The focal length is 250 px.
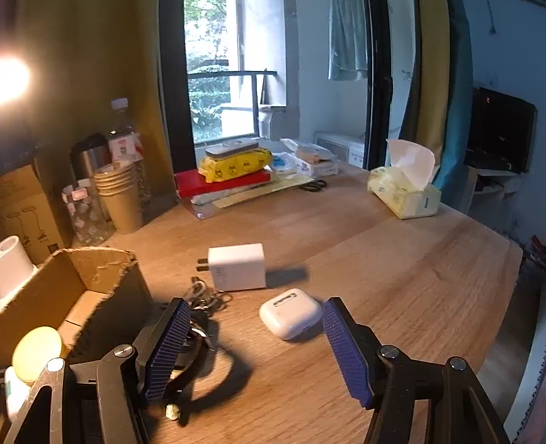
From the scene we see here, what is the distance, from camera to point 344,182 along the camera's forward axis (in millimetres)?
526

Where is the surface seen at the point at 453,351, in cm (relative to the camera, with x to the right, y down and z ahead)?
(17.7, 12.0, 17.3)

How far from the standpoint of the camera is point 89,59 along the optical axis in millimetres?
301

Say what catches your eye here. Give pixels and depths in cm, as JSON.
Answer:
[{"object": "table", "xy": [403, 278], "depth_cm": 26.8}, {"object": "white charger", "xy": [237, 266], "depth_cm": 24.7}]

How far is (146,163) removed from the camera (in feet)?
1.457

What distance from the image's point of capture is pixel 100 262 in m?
0.225

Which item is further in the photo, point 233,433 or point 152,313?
point 152,313

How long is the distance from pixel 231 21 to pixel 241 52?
38.9 cm

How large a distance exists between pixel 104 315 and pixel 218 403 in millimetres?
112

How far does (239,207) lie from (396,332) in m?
0.321

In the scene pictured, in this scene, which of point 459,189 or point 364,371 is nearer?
point 364,371

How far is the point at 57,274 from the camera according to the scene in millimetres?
206

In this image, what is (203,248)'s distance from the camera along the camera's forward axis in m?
0.338

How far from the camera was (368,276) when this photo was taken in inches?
10.86

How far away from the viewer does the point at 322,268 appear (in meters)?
0.293

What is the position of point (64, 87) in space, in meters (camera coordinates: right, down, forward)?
(-0.376, -0.257, 0.295)

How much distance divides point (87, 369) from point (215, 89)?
2616 millimetres

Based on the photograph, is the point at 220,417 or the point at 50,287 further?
the point at 50,287
